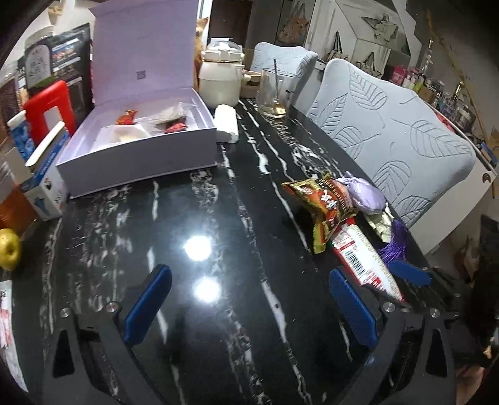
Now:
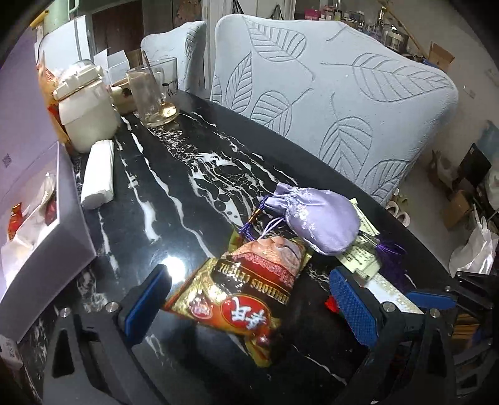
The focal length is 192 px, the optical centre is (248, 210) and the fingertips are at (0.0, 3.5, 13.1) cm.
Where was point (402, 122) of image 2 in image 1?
[431, 172]
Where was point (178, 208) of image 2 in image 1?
[283, 165]
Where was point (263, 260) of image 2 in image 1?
[340, 186]
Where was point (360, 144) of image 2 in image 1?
[401, 180]
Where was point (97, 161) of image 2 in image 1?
[224, 115]
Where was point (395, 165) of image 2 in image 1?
[420, 201]
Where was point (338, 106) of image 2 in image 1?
[393, 151]
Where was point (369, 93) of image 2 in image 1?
[416, 148]
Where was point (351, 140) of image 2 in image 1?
[395, 176]
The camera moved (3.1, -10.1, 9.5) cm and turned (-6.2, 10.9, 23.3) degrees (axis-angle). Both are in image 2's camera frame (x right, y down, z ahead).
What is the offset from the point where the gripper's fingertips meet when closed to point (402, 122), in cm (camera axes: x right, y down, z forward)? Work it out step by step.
Match in image 1: (431, 172)
Lens distortion: too large to triangulate
Depth ≈ 16.9 cm
Right of the camera ≈ 20.1 cm
Down from the camera ≈ -11.6 cm
From the fingertips = (right, down, depth) − fingertips = (20.1, -11.6, 16.9) − (0.0, 3.5, 13.1) = (20.1, -15.1, 3.8) cm
Would the fingertips close on that exact spot? no
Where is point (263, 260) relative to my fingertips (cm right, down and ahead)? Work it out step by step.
Match in image 1: (340, 186)
Lens distortion: too large to triangulate
Depth ≈ 10.2 cm
Right of the camera = (x − centre x) × depth ÷ focal length = (263 − 248) × 10.2 ÷ 192 = 0.8 cm
Down from the camera = (y − centre y) × depth ÷ focal length = (260 − 210) × 10.2 ÷ 192 = 2.7 cm
From the fingertips = (right, down, depth) − fingertips = (0.8, 2.7, 10.2) − (0.0, 3.5, 13.1) = (0.8, -0.8, -2.9) cm
Would the fingertips close on that exact spot? maybe
